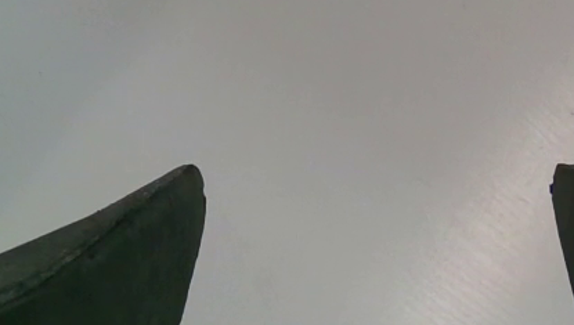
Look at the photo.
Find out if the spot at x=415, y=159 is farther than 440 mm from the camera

No.

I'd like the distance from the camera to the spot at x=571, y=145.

340 mm from the camera.

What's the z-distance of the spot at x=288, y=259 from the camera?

About 313 mm.

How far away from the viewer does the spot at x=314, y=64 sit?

It's about 317 mm away.

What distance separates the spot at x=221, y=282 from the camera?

Roughly 308 mm from the viewpoint.

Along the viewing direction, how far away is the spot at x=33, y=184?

I'd estimate 297 mm.

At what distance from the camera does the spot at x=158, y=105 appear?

Approximately 305 mm.

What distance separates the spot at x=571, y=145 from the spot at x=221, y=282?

About 216 mm.

